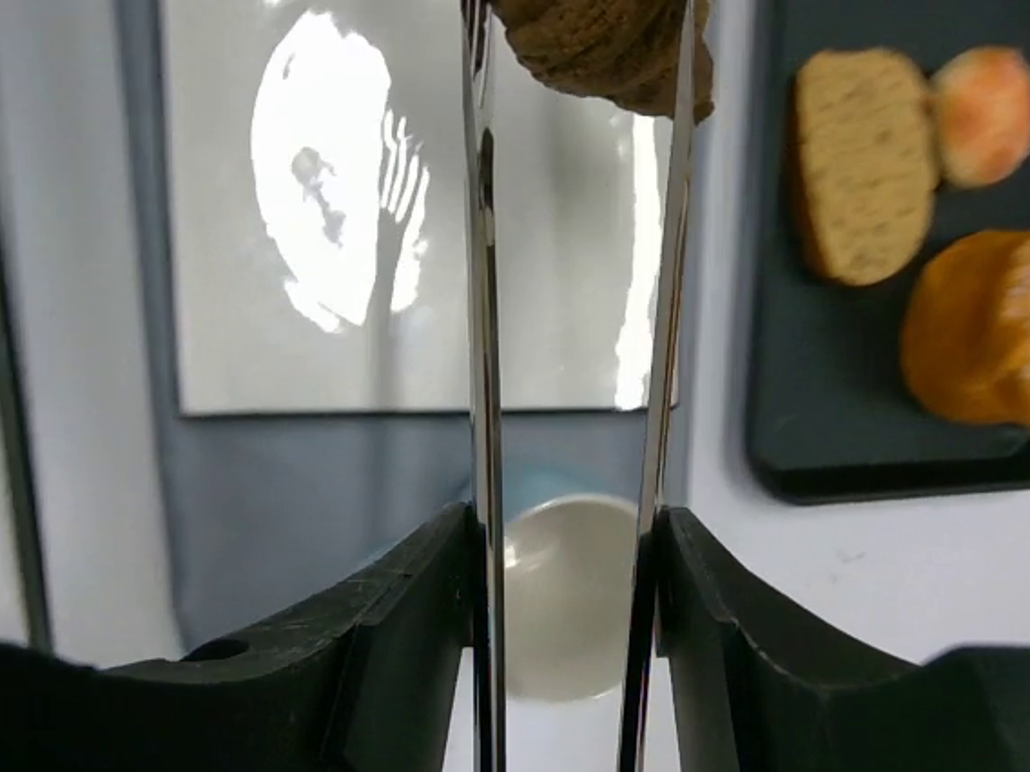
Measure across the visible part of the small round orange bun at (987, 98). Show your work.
Actual size: about 6.7 cm
Edges: (983, 47), (995, 183)
Size in the image = sqrt((995 - 983)^2 + (183 - 47)^2) = 137 px
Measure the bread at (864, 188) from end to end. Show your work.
Actual size: about 11.1 cm
Edges: (856, 51), (871, 284)
Size in the image = sqrt((871 - 856)^2 + (284 - 51)^2) = 233 px
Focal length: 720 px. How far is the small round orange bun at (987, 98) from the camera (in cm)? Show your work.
Depth = focal length * actual size / size in the image = 720 * 6.7 / 137 = 35.2 cm
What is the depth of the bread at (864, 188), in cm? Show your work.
Depth = focal length * actual size / size in the image = 720 * 11.1 / 233 = 34.3 cm
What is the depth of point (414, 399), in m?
0.309
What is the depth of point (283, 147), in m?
0.277
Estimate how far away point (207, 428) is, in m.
0.291
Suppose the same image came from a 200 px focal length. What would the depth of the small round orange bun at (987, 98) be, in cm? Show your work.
Depth = focal length * actual size / size in the image = 200 * 6.7 / 137 = 9.8 cm
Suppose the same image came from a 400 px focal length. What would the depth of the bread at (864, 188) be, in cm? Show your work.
Depth = focal length * actual size / size in the image = 400 * 11.1 / 233 = 19.1 cm
